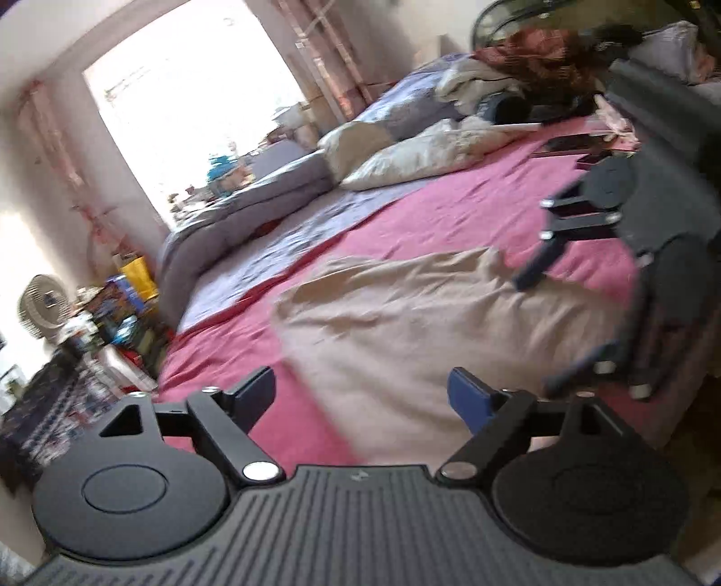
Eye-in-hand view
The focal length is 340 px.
Prompt: What is the true 3D distance from pixel 230,314 to the grey duvet at 253,211 (cm)?
Response: Approximately 59.6 centimetres

Prompt: Give the pixel coordinates of a beige garment.
Response: 405,315

Prompt: How far from the camera would you say pixel 294,196 is (cm)?
Response: Approximately 110.7 centimetres

Prompt: What's the camera depth reading for the pink bed sheet at 450,211 (cm)?
Response: Approximately 51.0 centimetres

